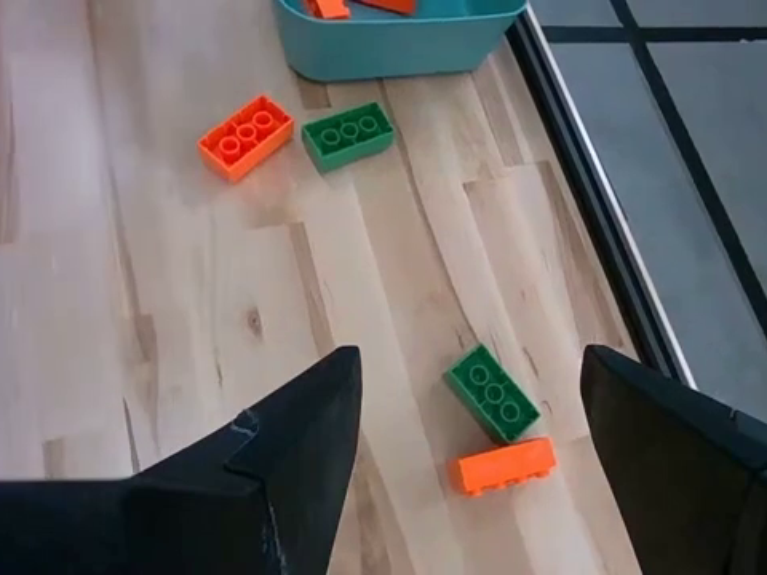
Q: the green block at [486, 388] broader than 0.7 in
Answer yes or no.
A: Yes.
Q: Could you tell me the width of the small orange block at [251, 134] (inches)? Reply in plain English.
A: 1.4 in wide.
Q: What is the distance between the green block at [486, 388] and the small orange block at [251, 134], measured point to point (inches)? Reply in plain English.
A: They're about 9.7 in apart.
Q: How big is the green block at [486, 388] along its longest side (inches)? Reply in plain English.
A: I'd say 2.5 in.
